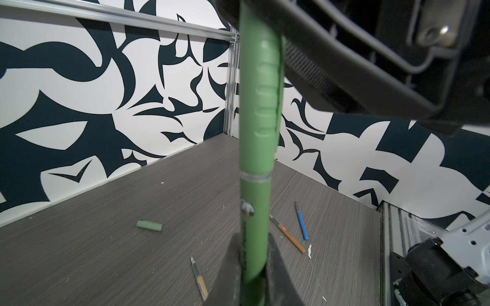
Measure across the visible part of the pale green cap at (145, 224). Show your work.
Actual size ~ 6.1 cm
Opposite edges: (136, 223), (162, 228)
Apparent size = sqrt((162 - 136)**2 + (228 - 223)**2) = 26 px
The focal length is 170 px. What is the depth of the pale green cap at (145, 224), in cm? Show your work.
Depth = focal length * actual size / apparent size = 170 * 6.1 / 26 = 39.9 cm
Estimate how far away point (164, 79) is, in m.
0.580
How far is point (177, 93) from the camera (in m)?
0.637
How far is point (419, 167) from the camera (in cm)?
52.7
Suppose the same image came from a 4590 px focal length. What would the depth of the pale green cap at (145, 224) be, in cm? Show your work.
Depth = focal length * actual size / apparent size = 4590 * 6.1 / 26 = 1076.9 cm
